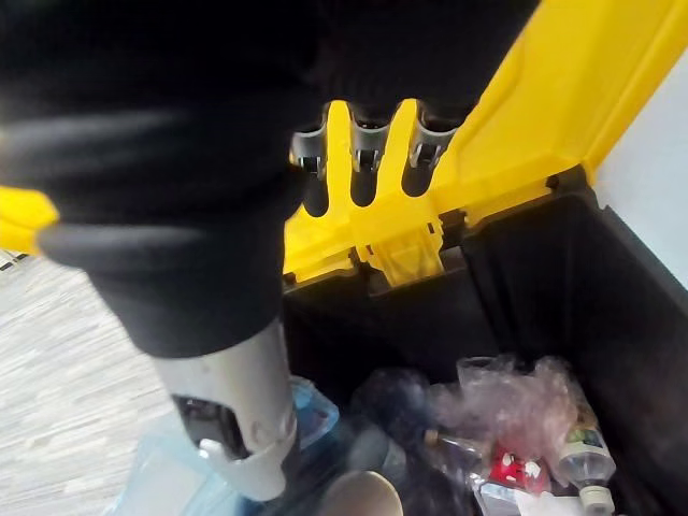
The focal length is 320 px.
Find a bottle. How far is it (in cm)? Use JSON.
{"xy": [586, 462], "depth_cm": 33.6}
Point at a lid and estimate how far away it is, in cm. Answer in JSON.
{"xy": [596, 497], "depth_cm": 32.4}
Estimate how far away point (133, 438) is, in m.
0.968
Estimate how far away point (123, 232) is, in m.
0.045
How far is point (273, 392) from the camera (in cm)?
6.8
